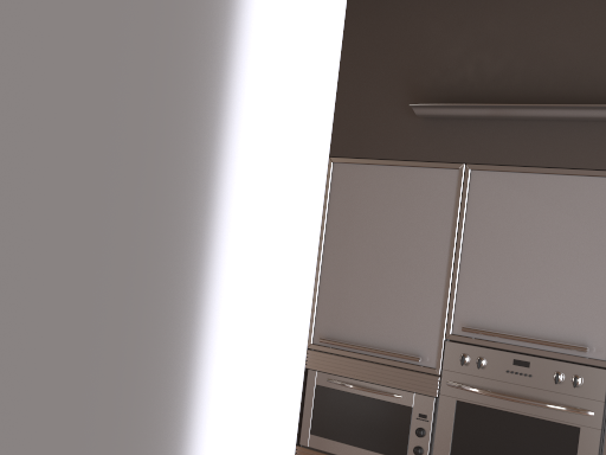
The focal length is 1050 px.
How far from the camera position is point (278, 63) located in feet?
2.49

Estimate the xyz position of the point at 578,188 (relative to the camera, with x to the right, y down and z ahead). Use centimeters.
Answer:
(90, -13, 360)

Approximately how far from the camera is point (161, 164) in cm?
67

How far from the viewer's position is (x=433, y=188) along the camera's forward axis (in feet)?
12.9

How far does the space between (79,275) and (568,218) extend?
10.3 ft

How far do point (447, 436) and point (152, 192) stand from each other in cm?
328

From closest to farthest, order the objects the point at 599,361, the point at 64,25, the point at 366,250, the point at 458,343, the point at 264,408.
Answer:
the point at 64,25 → the point at 264,408 → the point at 599,361 → the point at 458,343 → the point at 366,250

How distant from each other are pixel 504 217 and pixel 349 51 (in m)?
0.94

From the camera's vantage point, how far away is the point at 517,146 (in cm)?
373

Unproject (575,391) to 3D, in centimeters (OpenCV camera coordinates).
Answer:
(88, 53, 354)

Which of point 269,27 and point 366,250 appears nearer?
point 269,27

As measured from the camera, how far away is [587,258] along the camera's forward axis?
3559mm

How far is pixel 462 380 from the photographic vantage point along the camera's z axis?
3780mm

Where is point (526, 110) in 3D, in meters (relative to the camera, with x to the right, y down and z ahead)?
(0.74, -0.39, 3.63)

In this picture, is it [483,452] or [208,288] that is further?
[483,452]

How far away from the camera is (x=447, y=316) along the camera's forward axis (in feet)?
12.6

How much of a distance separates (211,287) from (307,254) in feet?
0.49

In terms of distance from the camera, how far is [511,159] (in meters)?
3.74

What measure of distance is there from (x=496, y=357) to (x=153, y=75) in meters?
3.19

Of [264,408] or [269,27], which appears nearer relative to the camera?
[269,27]

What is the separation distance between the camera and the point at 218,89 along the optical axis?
0.71m

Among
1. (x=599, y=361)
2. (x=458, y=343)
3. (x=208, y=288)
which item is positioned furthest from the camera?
(x=458, y=343)

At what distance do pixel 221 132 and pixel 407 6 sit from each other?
343 cm
